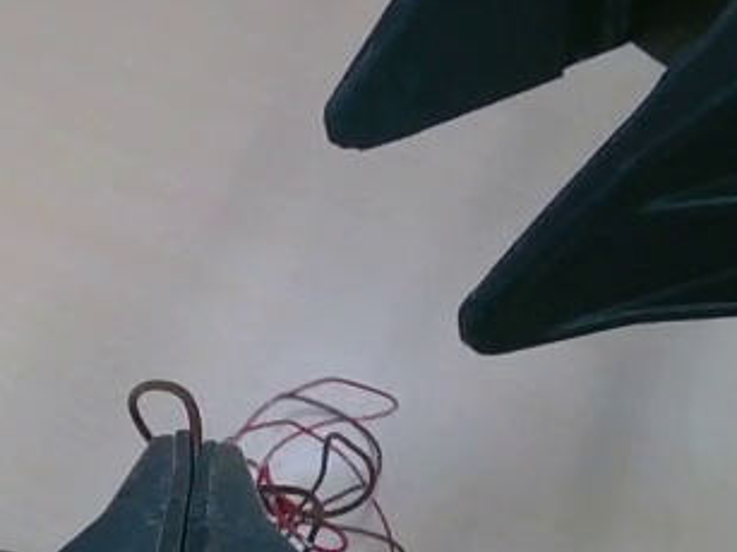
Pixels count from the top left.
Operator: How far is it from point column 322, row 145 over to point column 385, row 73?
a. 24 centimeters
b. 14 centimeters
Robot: a
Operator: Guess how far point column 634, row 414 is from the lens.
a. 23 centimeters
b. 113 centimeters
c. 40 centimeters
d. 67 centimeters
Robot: c
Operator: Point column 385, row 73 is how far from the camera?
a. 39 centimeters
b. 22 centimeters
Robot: b
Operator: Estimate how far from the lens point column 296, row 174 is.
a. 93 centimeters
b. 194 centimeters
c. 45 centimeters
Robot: c
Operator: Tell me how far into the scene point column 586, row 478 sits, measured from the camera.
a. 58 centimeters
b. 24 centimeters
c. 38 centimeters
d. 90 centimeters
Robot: c
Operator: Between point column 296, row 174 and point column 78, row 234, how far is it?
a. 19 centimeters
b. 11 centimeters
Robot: b
